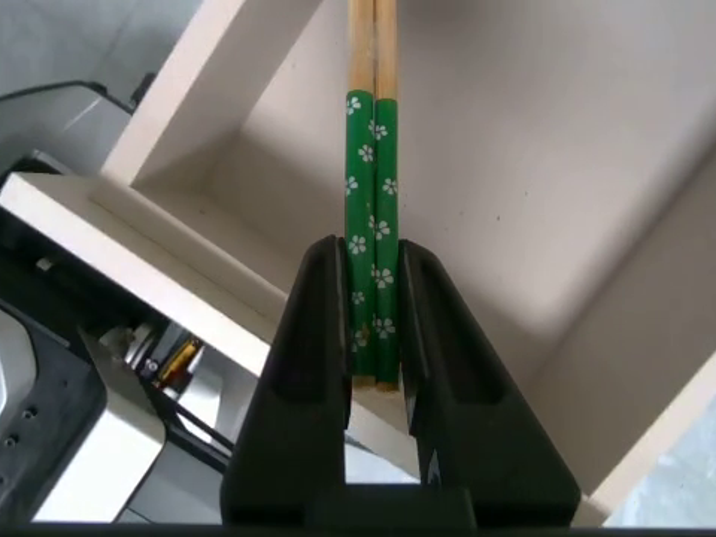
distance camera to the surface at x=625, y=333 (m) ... 0.355
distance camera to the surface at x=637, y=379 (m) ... 0.317
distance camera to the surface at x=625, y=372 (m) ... 0.330
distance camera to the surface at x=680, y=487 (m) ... 0.926
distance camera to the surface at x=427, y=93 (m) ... 0.388
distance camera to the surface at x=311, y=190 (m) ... 0.400
